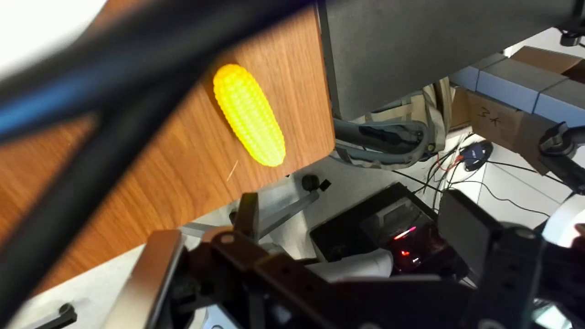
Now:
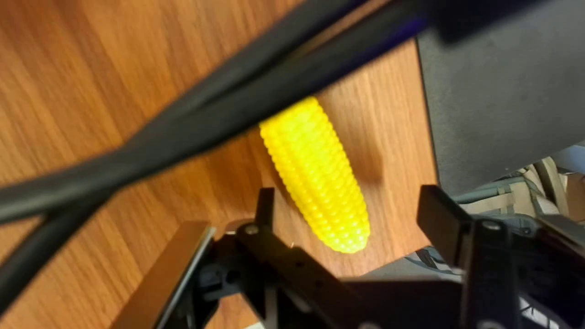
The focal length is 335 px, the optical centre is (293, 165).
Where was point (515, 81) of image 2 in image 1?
[395, 38]
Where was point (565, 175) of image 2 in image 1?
[454, 88]
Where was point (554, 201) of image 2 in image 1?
[441, 109]
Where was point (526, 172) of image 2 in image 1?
[425, 86]
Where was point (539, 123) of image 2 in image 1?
[410, 68]
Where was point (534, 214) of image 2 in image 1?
[425, 121]
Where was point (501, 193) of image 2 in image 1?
[403, 104]
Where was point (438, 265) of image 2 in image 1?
[353, 161]
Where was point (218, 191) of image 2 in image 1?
[186, 131]
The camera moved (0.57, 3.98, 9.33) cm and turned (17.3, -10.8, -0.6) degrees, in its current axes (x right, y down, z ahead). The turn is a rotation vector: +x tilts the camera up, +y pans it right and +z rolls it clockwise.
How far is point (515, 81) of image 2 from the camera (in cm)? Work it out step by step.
Same point in image 1: (395, 38)
Lens distortion: small
Corrected for the turn = (395, 38) rotated by (-17.3, 10.8, 0.6) degrees = (461, 141)
Shift in y = 141 - 81 = 60 px
Pixels from centre = 141 - 165 = -24 px
Depth = (focal length * move down - pixels from centre * move ahead) / shift = (335 * 3.98 - (-24) * 9.33) / 60 = (1333.3 - (-223.92)) / 60 = 1557.22 / 60 = 26.0 cm
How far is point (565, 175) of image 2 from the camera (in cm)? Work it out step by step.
Same point in image 1: (454, 88)
Lens distortion: small
Corrected for the turn = (454, 88) rotated by (-17.3, 10.8, 0.6) degrees = (536, 190)
Shift in x = 536 - 565 = -29 px
Pixels from centre = 536 - 293 = 243 px
Depth = (focal length * move right - pixels from centre * move ahead) / shift = (335 * 0.57 - 243 * 9.33) / (-29) = (190.95 - 2267.19) / (-29) = -2076.24 / (-29) = 71.6 cm
